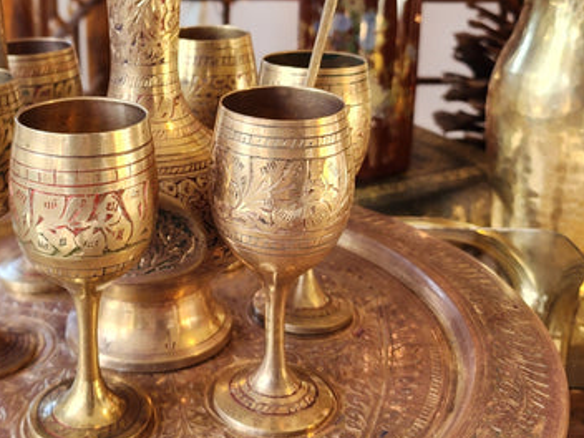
Checking: how far is the brass goblet at (83, 253) from my camera right now? Report lengths in centimeters. A rough figure will do. Use a full sentence. Seen from the camera, the brass goblet at (83, 253) lies at a depth of 37 cm.
does the brass ewer at (150, 5) exceed 20 cm in distance from the camera
Reply YES or NO. YES
How far is pixel (481, 330) from me, looking through this camera? Report lengths in centimeters. A rough figure will do. Use a full sentence. In this image, the depth of pixel (481, 330) is roughly 46 cm.
